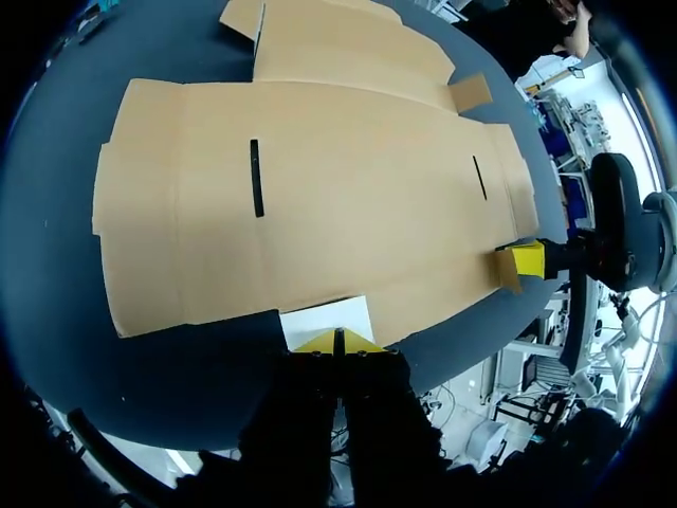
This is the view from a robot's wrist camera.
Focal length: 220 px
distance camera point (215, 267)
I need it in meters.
About 0.094 m
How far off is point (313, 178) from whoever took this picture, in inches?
About 4.6 in
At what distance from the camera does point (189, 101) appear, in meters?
About 0.092 m
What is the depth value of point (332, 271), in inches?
About 4.5 in
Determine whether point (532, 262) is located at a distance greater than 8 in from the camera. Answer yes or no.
No
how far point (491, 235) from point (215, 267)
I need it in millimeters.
About 210 mm
